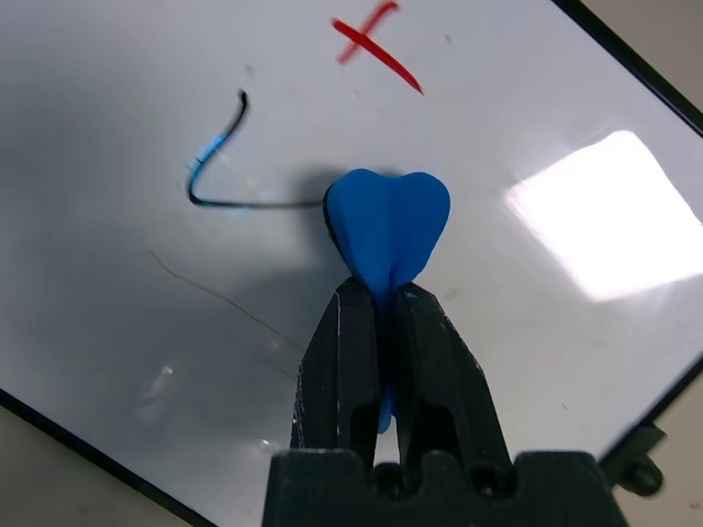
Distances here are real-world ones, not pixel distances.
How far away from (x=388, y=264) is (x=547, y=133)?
3.10 inches

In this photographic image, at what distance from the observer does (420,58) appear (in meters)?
0.139

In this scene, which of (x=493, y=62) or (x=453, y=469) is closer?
(x=453, y=469)

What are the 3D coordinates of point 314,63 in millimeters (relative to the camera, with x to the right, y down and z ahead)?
(-10, -64, 138)

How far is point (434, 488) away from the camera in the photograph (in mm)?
59

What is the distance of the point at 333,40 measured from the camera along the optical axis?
0.137 metres

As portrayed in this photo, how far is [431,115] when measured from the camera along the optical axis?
0.467ft

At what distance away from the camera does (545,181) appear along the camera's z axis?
0.148 metres

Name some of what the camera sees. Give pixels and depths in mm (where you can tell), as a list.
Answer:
- black squiggle [193,198]
- eraser [387,225]: 114 mm

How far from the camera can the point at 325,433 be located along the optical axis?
0.075 m

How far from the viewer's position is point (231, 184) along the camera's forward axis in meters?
0.142

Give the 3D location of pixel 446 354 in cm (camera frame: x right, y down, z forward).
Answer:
(2.1, 1.9, 9.1)

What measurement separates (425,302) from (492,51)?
9.0cm

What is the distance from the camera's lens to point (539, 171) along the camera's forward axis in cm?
14.7

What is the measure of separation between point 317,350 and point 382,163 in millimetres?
74

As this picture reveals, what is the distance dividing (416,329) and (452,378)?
0.015 meters
